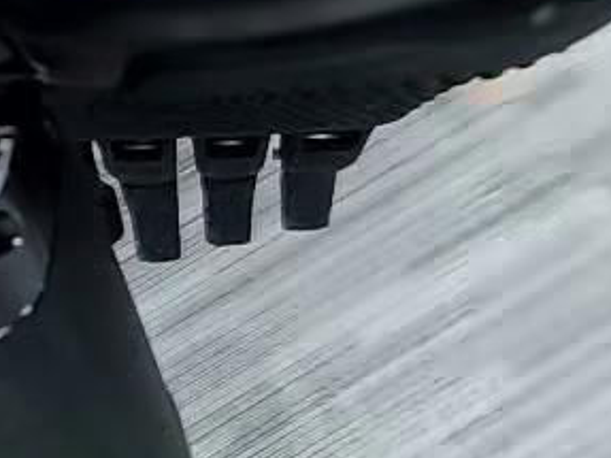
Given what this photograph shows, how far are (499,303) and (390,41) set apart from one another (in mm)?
563

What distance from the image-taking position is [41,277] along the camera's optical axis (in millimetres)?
57

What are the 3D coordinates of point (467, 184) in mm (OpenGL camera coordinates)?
(136, 36, -619)

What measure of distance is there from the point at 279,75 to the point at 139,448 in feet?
0.146

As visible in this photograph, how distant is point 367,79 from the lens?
70 millimetres

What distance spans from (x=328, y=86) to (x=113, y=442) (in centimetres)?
4.5

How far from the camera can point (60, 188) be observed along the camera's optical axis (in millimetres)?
63

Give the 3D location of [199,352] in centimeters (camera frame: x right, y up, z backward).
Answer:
(-9.1, -10.7, -54.6)

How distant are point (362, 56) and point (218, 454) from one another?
503 millimetres

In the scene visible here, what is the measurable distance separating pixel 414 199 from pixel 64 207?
0.558 m

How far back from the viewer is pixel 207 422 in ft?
1.727

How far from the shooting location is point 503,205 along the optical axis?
62.1 centimetres

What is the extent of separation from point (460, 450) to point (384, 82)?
0.535 m

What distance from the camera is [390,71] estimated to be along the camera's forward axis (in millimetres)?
69

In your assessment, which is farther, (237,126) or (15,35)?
(237,126)

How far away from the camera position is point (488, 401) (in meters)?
0.571

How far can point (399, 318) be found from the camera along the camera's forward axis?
580mm

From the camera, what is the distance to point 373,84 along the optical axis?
72 millimetres

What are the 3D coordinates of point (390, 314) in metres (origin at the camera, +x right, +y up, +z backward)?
(0.071, -0.075, -0.580)
